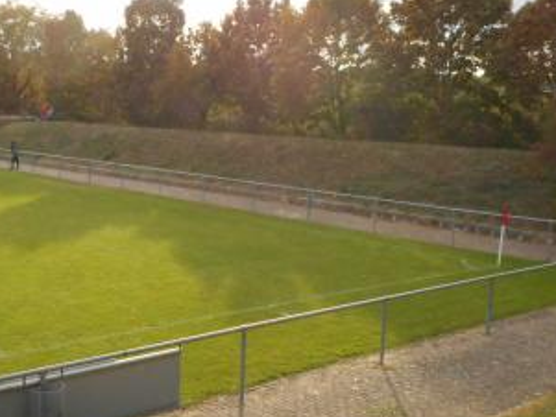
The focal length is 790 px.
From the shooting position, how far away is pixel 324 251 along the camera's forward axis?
1950 cm

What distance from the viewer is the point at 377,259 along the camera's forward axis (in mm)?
18905

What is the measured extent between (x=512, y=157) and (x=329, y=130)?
13.7m

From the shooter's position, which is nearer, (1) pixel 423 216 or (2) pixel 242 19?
(1) pixel 423 216

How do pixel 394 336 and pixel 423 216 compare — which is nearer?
pixel 394 336

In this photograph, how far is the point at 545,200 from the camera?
25.3 meters

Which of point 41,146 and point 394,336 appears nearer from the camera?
point 394,336

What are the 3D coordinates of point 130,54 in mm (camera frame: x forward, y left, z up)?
(51817, 9848, 10308)

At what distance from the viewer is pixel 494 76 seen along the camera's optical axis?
33.9 m

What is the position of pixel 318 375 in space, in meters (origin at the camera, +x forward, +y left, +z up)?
(10.67, -0.52, -2.22)

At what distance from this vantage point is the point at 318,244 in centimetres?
2041

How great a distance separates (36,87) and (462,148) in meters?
43.2

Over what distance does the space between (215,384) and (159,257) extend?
796cm

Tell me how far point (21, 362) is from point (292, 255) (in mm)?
9263

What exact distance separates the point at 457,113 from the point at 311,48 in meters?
9.26

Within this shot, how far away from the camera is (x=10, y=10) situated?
66918mm

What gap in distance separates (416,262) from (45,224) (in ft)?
33.1

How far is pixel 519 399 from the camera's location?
1020 cm

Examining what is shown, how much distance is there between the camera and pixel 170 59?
46.4 m

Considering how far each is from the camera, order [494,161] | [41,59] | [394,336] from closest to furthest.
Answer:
[394,336]
[494,161]
[41,59]

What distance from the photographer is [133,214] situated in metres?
23.8

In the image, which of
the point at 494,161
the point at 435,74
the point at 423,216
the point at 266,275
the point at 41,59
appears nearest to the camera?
the point at 266,275

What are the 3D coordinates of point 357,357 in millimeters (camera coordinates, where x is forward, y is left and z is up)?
(11516, -1113, -2122)
